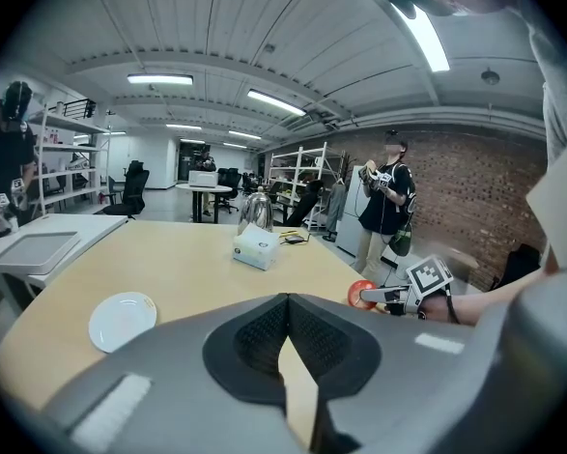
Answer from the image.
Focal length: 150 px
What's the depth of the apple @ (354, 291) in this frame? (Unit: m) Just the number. 0.32
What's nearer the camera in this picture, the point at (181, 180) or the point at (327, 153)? point at (327, 153)
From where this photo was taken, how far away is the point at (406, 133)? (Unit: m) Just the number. 1.82
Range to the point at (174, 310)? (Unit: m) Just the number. 0.24
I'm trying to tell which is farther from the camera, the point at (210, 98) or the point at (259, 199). point at (210, 98)
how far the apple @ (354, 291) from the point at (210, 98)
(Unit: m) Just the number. 4.48
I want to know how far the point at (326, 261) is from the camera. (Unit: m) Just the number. 0.57
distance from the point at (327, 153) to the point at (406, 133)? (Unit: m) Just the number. 1.70
